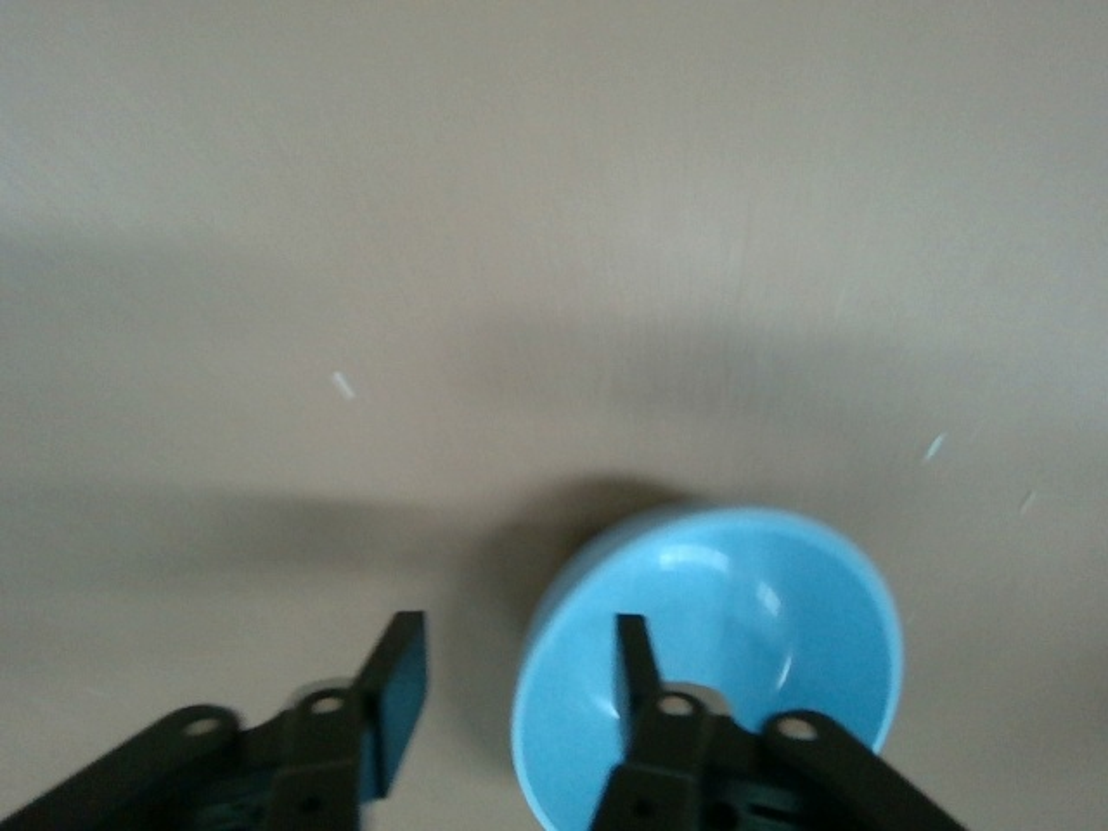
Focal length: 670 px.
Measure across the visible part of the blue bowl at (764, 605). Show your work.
Actual span ≈ 13.0 cm
Edges: (514, 699), (890, 597)
Span in pixels = sqrt((890 - 514)^2 + (699 - 597)^2) = 390 px
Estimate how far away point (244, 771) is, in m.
0.106
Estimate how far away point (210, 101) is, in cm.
19.1
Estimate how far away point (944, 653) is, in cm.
28.4
